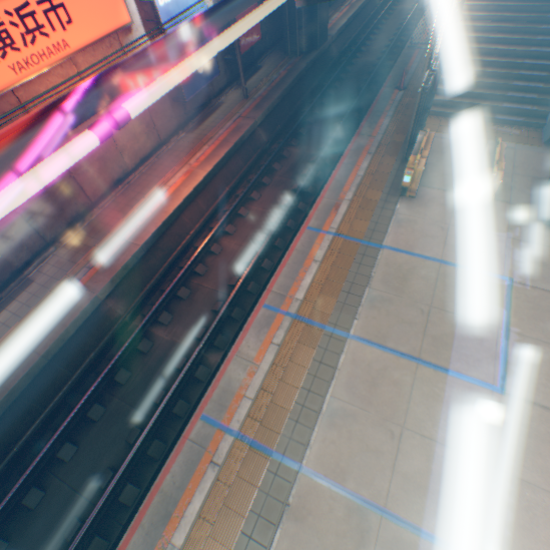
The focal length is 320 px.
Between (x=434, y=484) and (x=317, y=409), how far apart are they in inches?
95.1

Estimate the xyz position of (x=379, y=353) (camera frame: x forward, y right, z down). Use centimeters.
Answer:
(737, 239, 179)

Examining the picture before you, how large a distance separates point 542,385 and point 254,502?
623cm

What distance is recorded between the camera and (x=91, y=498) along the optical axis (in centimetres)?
737

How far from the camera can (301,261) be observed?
9.23m

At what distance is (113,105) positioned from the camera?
10954mm

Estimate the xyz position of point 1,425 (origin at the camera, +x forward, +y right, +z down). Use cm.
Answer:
(788, -665, 365)

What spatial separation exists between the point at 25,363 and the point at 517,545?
10915mm

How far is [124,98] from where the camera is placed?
11.2m

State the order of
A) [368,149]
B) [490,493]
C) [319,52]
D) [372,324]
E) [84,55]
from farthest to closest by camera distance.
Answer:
[319,52] > [368,149] > [84,55] > [372,324] > [490,493]

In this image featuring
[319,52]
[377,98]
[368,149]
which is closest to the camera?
[368,149]

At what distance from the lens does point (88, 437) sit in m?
8.16

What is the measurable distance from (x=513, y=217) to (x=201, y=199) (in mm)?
10326

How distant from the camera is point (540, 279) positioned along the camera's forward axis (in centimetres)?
806

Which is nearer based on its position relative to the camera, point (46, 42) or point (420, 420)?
point (420, 420)

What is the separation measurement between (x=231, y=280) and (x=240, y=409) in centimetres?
458

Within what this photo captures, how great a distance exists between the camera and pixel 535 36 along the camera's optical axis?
11804 millimetres

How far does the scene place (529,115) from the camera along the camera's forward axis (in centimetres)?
1182

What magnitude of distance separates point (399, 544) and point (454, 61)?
621 inches

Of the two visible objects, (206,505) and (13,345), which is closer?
(206,505)

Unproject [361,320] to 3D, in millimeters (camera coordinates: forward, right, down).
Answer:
(7905, 2126, 1107)

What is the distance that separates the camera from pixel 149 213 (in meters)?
11.2

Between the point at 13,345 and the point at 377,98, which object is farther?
the point at 377,98
